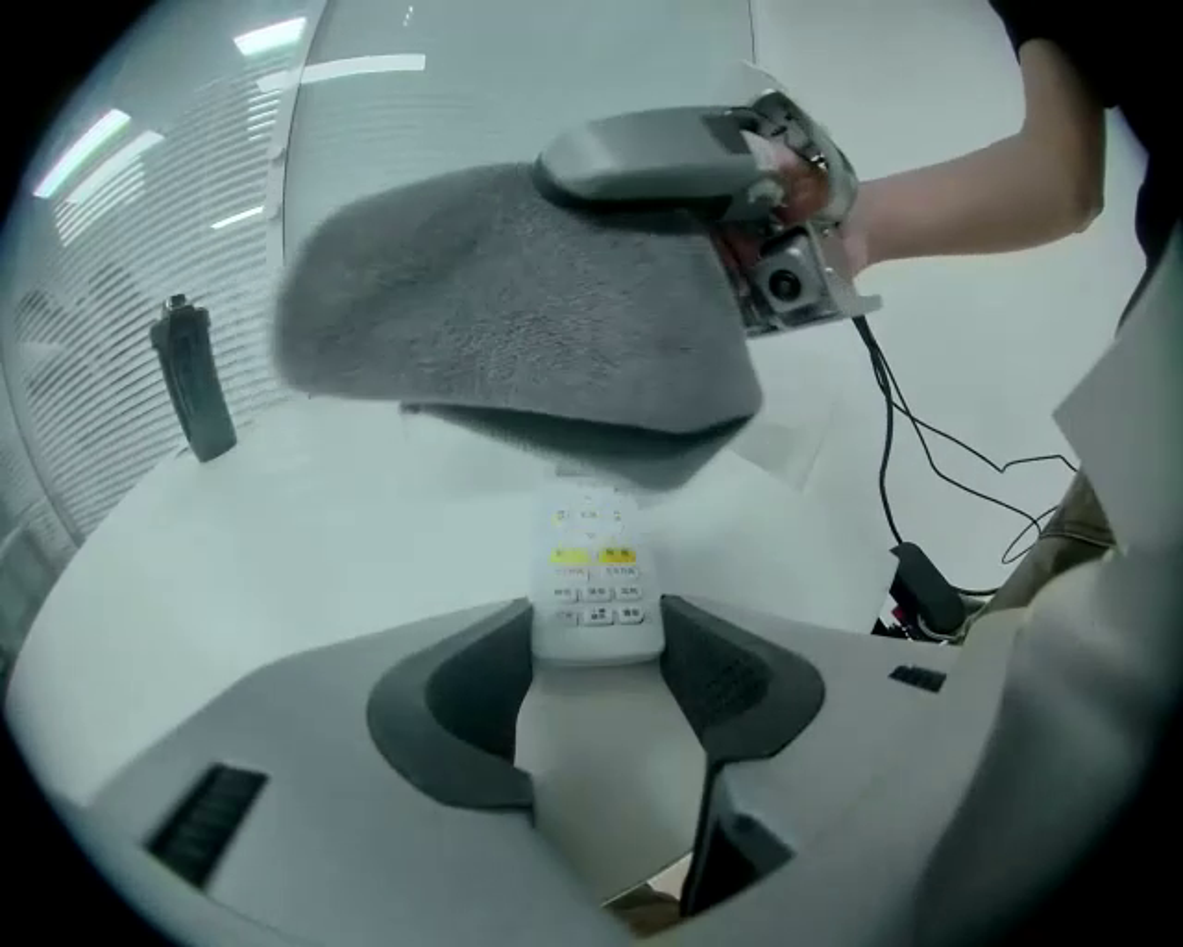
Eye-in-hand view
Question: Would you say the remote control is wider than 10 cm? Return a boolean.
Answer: False

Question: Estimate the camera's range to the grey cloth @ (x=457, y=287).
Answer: 8.1 cm.

